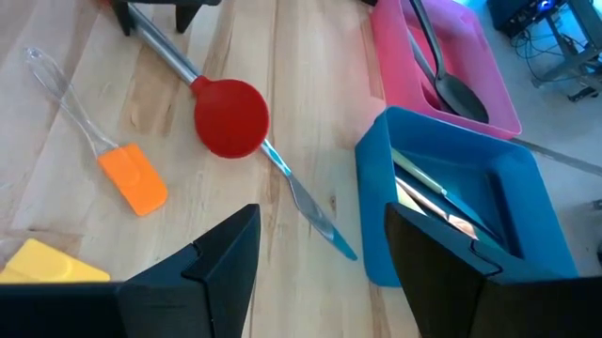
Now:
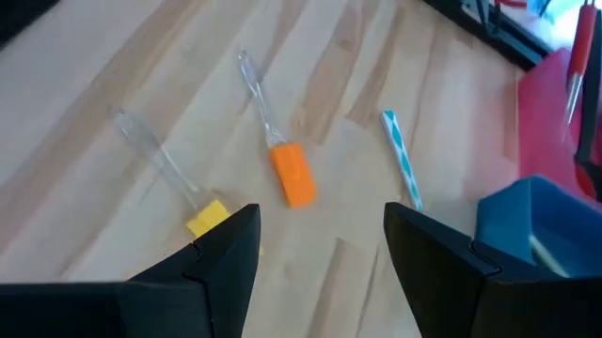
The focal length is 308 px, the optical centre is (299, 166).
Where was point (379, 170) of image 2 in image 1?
hidden
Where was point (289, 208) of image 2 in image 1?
[136, 217]
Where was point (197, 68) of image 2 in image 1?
out of view
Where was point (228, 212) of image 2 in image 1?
[54, 249]
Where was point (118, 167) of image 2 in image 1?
out of view
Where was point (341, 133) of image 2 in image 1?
[187, 117]
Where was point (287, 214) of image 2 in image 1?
[136, 223]
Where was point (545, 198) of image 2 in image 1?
[407, 125]
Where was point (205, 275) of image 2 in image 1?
on the gripper
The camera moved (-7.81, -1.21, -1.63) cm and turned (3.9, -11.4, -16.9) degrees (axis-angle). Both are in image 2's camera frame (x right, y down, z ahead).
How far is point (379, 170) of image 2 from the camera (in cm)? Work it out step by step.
Same point in image 1: hidden, so can't triangulate
Depth by eye ≈ 33.3 cm
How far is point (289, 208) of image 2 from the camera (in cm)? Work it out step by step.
Same point in image 1: (136, 217)
Lens distortion: small
Corrected for the turn = (136, 217) rotated by (-3.9, 11.4, 16.9) degrees = (196, 196)
Shift in x = 196 - 289 = -93 px
Pixels from centre = 196 - 299 = -103 px
Depth = (focal length · move right - pixels from centre · move ahead) / shift = (308 · (-7.81) - (-103) · (-1.63)) / (-93) = (-2405.48 - 167.89) / (-93) = -2573.37 / (-93) = 27.7 cm
